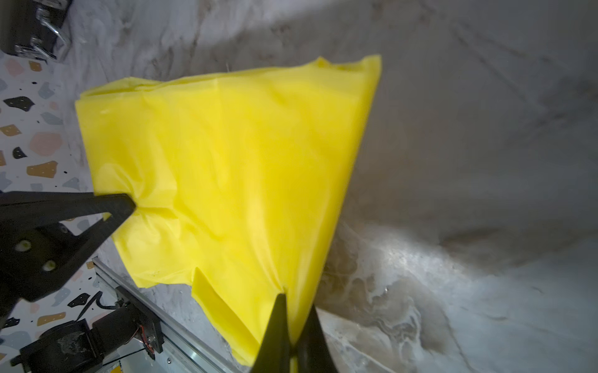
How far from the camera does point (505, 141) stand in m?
0.091

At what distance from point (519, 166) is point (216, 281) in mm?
188

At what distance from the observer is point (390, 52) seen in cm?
10.9

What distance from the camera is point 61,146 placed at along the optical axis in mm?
555

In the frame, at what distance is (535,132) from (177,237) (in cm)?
22.7

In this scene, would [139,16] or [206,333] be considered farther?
[206,333]

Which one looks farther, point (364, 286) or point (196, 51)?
point (196, 51)

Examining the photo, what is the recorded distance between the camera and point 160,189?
0.564 ft

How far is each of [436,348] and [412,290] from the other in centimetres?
3.4

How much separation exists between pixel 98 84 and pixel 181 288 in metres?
0.334

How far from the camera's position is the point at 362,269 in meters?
0.140

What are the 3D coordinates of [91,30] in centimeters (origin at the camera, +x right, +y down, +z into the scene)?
(-31.2, -22.2, 31.9)

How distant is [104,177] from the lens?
163mm

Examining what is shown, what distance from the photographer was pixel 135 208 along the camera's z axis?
17.2 centimetres

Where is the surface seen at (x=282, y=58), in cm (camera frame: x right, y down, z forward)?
(-0.8, -8.0, 14.3)

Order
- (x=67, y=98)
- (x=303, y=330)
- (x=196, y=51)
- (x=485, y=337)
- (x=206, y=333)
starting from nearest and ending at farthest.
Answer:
(x=303, y=330) < (x=485, y=337) < (x=196, y=51) < (x=206, y=333) < (x=67, y=98)

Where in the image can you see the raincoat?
(233, 168)

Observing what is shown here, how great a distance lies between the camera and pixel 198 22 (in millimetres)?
181
